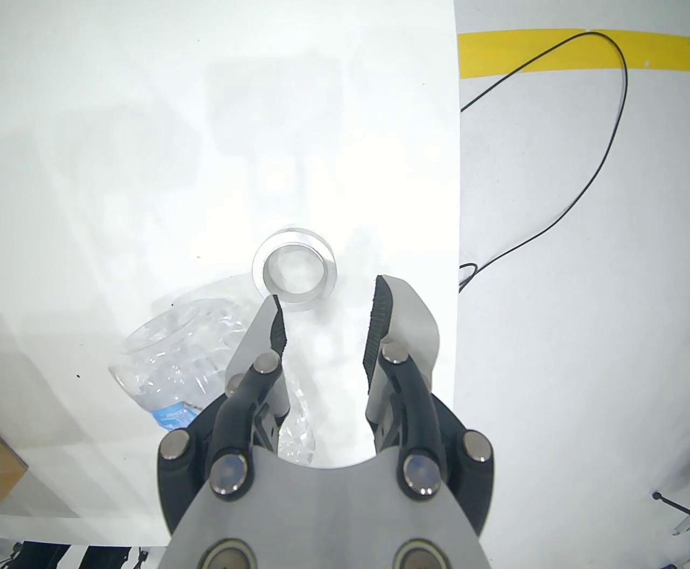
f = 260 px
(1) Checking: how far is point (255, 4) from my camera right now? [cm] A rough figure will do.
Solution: ~11 cm
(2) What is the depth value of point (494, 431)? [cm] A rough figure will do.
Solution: ~102 cm
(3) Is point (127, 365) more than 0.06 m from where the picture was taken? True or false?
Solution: true
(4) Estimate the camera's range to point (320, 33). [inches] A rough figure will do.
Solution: ~5 in
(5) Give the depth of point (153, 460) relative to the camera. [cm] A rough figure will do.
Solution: ~24 cm
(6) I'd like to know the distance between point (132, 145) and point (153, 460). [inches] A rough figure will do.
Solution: ~10 in
